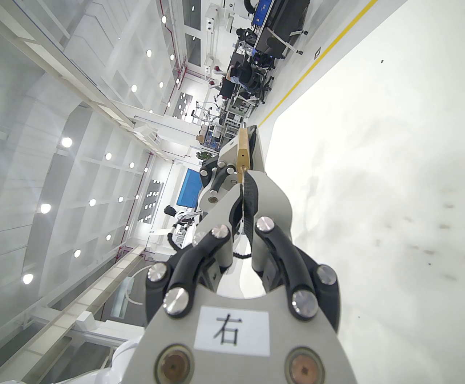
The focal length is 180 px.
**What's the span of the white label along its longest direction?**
About 2.2cm, I think.

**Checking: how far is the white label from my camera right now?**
Close to 5.2cm.

